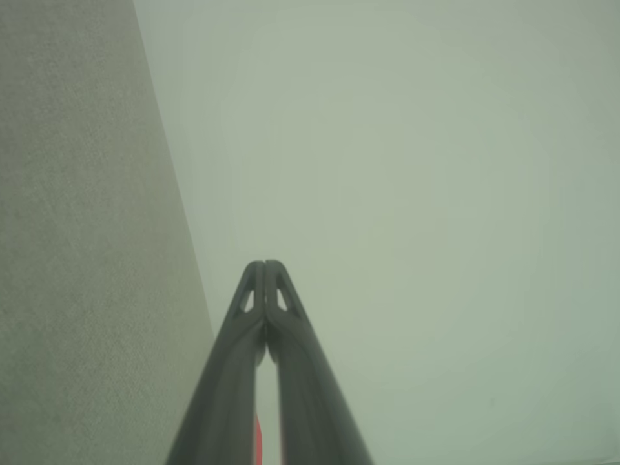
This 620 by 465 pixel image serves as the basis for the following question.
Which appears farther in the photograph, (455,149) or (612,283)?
(612,283)

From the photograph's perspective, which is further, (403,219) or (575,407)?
(575,407)

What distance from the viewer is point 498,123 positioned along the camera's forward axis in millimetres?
588

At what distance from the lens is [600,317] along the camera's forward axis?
2.432ft

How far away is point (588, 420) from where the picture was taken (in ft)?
2.773

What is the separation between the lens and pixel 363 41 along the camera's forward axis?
0.534m

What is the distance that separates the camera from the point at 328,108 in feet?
1.987

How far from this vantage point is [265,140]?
2.050 feet

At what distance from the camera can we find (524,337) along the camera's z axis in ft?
2.468

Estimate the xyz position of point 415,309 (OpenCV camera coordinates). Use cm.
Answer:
(23.0, 16.8, 71.5)

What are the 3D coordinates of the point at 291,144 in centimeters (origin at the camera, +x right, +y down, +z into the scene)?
(-3.7, -17.2, 63.1)

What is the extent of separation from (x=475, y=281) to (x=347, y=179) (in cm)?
34.9

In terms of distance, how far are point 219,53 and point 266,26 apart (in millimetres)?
92

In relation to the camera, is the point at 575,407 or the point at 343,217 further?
the point at 575,407

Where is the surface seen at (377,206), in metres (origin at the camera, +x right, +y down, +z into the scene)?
(0.135, -0.052, 0.664)

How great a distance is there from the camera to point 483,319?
0.733 metres

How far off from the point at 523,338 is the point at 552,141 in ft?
1.424

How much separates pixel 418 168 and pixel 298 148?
232mm

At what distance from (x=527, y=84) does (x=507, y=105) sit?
4.2 cm

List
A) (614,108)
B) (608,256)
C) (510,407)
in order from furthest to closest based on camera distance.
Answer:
(510,407)
(608,256)
(614,108)

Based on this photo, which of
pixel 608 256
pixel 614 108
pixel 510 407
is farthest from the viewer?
pixel 510 407

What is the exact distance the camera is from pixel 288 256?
70.4cm

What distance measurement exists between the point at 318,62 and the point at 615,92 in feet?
1.640
